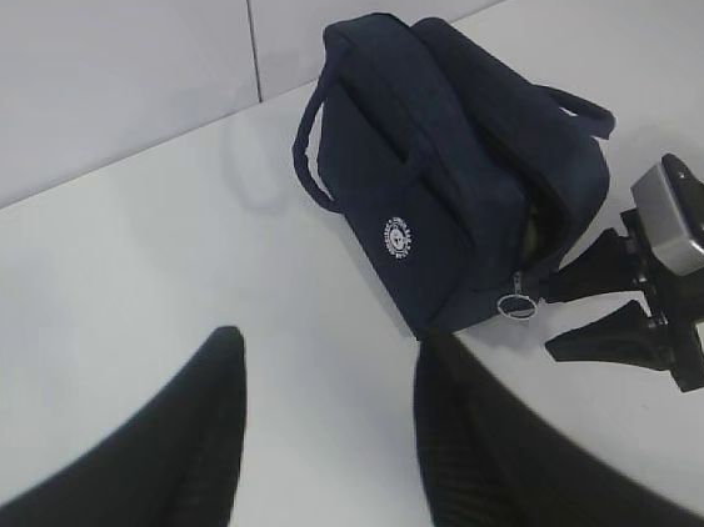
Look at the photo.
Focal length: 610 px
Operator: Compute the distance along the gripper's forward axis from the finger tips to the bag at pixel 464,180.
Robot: 272 mm
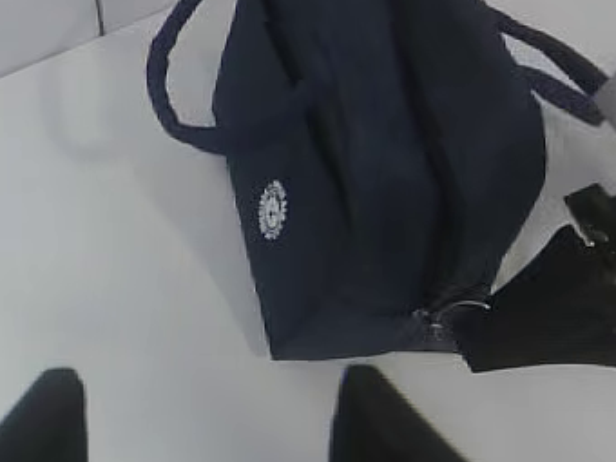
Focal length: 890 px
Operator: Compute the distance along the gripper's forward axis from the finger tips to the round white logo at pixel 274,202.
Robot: 342 mm
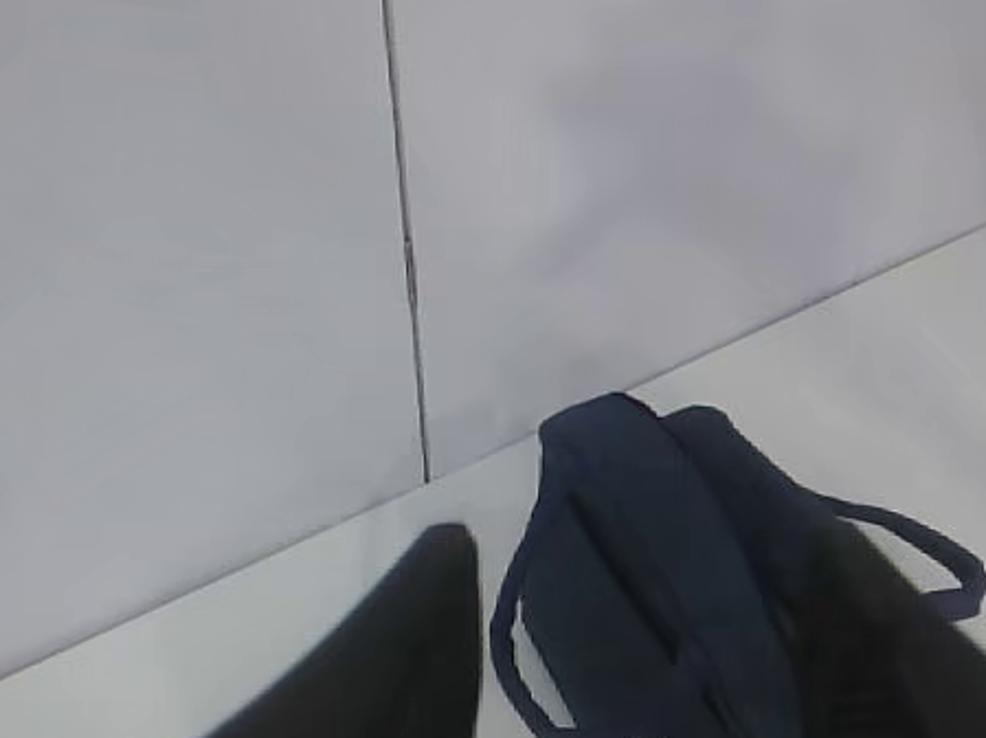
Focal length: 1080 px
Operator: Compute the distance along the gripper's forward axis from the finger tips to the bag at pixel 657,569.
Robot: 289 mm
